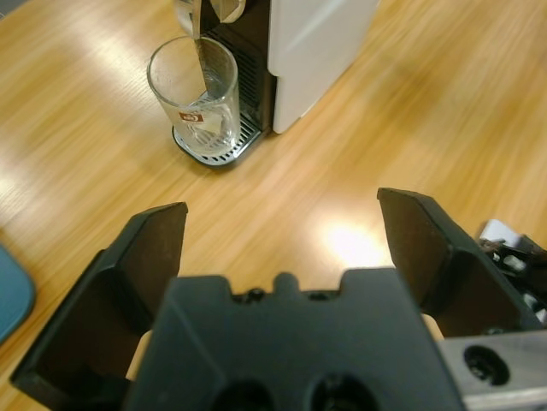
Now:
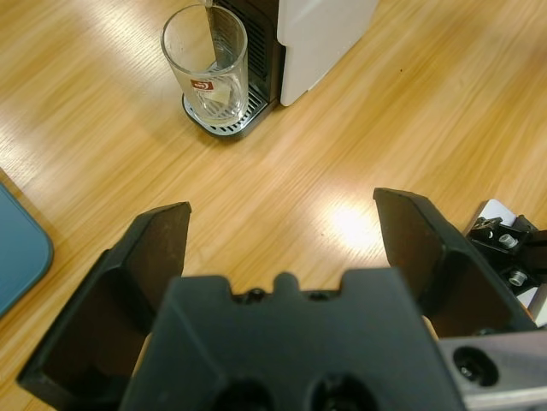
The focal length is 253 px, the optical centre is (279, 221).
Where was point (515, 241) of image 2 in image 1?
[521, 263]
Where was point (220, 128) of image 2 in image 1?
[212, 158]
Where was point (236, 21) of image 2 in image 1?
[225, 52]
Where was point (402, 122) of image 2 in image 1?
[397, 145]
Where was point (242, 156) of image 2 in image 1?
[235, 184]
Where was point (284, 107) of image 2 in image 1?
[277, 134]
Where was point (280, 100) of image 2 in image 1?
[273, 128]
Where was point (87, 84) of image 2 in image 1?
[75, 116]
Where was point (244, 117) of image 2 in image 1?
[236, 146]
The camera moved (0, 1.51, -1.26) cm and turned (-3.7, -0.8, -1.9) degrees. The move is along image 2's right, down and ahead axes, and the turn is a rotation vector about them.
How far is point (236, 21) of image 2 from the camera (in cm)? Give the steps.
Same point in image 1: (225, 52)
Lens distortion: small
Corrected for the turn = (225, 52) rotated by (3.7, 0.8, 1.9) degrees = (232, 26)
Parallax in y = 26 − 21 = 5 px, too small to triangulate
Estimated depth ≈ 22.1 cm
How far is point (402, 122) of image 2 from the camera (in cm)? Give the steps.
Same point in image 1: (397, 145)
Lens distortion: small
Corrected for the turn = (397, 145) rotated by (3.7, 0.8, 1.9) degrees = (407, 130)
Parallax in y = 130 − 122 = 8 px, too small to triangulate
Estimated depth ≈ 34.1 cm
